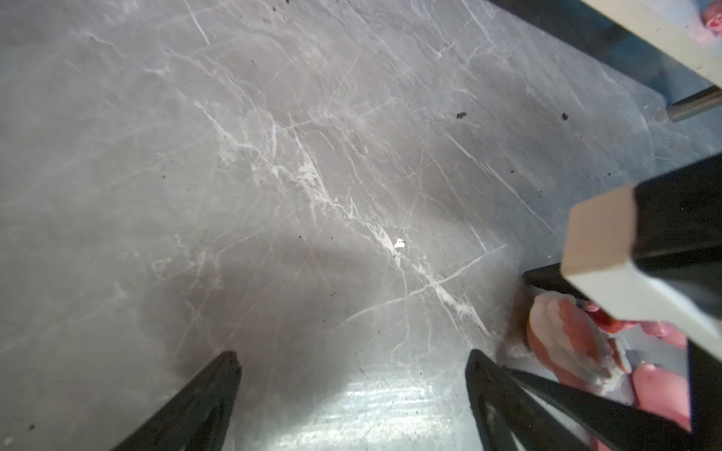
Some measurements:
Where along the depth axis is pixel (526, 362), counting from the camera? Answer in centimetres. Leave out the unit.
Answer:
17.7
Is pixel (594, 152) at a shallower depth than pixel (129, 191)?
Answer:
No.
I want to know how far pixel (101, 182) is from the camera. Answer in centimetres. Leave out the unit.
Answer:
11.7
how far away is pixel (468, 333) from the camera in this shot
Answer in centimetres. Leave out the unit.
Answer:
16.6
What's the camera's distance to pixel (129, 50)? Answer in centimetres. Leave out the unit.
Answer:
13.1
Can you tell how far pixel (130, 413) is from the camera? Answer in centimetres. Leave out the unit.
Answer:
10.5
